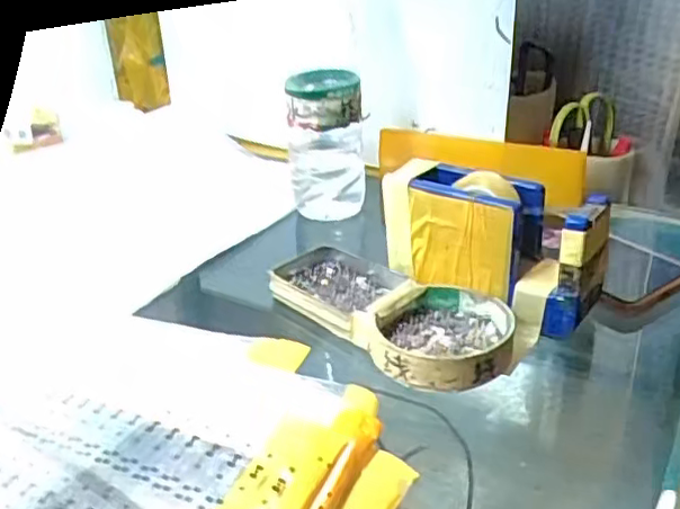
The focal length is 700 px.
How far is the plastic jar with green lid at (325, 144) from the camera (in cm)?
58.8
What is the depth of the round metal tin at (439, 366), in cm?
41.1
